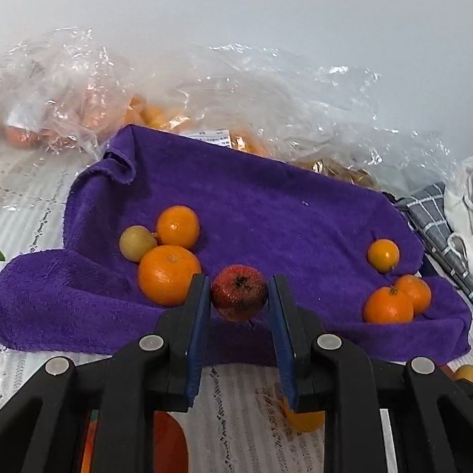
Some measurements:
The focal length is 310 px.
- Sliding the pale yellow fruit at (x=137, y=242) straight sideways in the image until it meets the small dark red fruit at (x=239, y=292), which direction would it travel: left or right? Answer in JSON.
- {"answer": "right"}
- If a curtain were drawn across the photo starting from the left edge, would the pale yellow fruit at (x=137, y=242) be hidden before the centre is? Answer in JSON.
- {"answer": "yes"}
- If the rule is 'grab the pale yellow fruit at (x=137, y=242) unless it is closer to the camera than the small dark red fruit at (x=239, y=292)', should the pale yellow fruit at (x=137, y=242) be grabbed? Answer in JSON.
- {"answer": "yes"}
